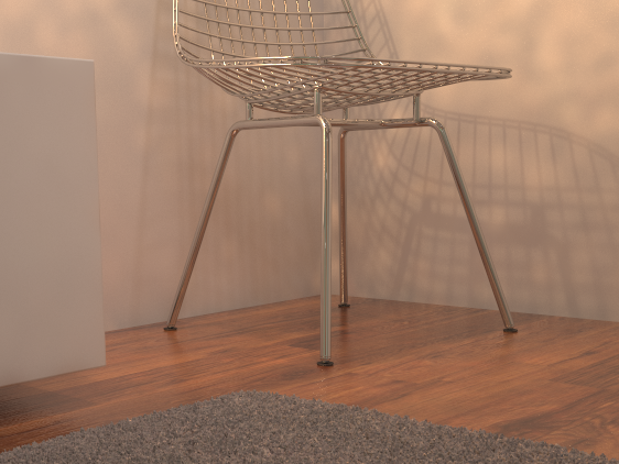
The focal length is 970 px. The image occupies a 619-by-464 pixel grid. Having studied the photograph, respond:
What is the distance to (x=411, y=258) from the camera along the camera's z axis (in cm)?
218

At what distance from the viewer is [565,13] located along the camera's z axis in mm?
1926

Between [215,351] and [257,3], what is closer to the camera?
[215,351]

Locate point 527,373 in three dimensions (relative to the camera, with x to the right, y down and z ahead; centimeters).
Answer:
(32, 21, 143)

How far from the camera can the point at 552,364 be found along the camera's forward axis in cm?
149

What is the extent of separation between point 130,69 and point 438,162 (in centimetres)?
69

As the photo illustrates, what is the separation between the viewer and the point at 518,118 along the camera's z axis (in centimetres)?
200

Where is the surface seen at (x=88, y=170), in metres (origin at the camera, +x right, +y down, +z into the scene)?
(-0.28, -0.08, 1.22)

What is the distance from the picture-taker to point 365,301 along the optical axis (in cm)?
219

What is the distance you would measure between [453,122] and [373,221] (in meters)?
0.29

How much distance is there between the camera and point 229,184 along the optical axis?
2067 mm

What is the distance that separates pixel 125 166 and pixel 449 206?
2.31ft

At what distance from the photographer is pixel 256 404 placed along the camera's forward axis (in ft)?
3.84

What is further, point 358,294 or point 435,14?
point 358,294

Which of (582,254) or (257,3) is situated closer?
(582,254)

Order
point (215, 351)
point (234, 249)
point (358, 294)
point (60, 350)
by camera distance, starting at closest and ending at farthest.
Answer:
point (60, 350) → point (215, 351) → point (234, 249) → point (358, 294)

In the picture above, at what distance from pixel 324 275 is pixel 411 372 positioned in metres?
0.21

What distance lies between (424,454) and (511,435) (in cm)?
19

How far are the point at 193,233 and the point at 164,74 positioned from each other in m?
0.32

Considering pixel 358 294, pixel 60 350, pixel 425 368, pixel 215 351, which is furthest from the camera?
pixel 358 294

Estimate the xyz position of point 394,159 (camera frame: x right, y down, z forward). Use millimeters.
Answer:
(187, -158, 2189)

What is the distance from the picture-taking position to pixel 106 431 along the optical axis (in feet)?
3.36

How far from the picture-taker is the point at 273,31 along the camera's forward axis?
85.0 inches
